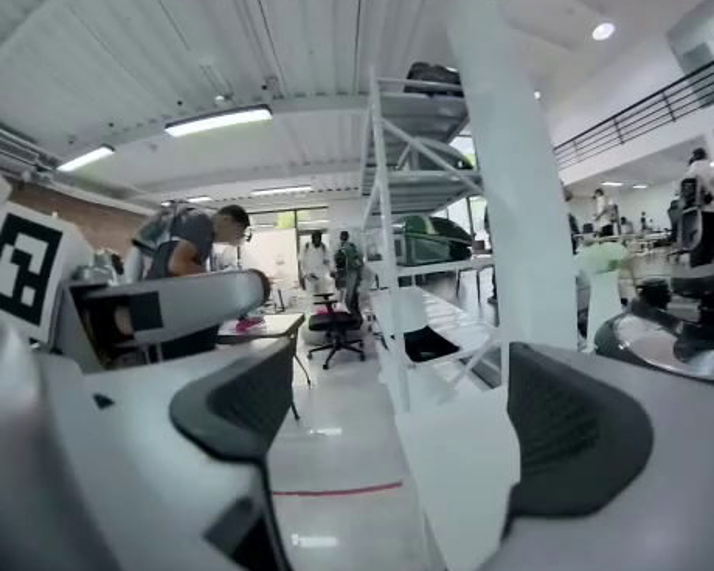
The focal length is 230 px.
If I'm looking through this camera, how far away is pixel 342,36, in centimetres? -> about 125.0 centimetres
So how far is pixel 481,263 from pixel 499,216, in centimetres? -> about 24.6 centimetres
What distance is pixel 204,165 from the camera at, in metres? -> about 3.465 metres
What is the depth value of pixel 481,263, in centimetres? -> about 96.3 centimetres
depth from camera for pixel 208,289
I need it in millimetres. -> about 125 millimetres
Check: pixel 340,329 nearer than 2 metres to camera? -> no
